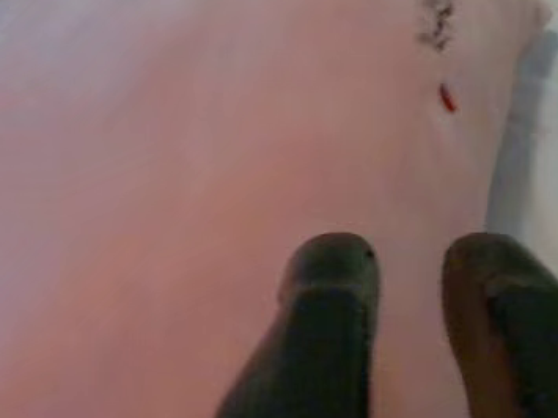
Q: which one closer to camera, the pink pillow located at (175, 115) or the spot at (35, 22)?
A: pink pillow located at (175, 115)
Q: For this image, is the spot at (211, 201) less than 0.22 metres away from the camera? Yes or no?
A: yes
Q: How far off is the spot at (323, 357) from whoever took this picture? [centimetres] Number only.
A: 6.7
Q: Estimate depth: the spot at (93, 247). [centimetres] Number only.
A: 15.4
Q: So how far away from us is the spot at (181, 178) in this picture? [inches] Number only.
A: 6.6
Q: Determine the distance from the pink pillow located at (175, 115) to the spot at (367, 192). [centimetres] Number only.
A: 5.7
